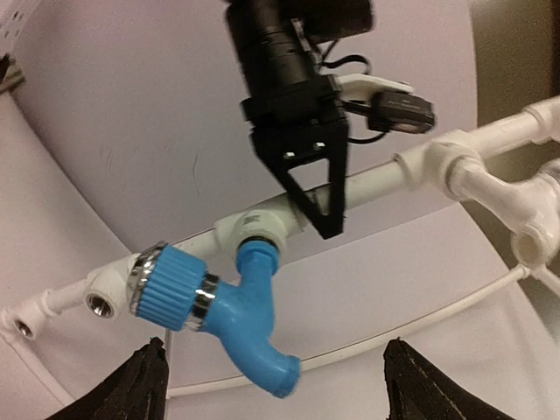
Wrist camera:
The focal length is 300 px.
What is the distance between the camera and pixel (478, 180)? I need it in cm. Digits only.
14.8
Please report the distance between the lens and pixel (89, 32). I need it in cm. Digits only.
42.3
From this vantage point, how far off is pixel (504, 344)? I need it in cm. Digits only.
47.3
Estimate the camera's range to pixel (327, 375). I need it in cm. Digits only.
58.6
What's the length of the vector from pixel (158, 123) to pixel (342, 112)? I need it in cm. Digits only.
47.8
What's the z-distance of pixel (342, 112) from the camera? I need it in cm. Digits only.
19.0
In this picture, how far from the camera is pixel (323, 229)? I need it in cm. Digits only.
21.0
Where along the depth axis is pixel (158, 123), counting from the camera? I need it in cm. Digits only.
56.4
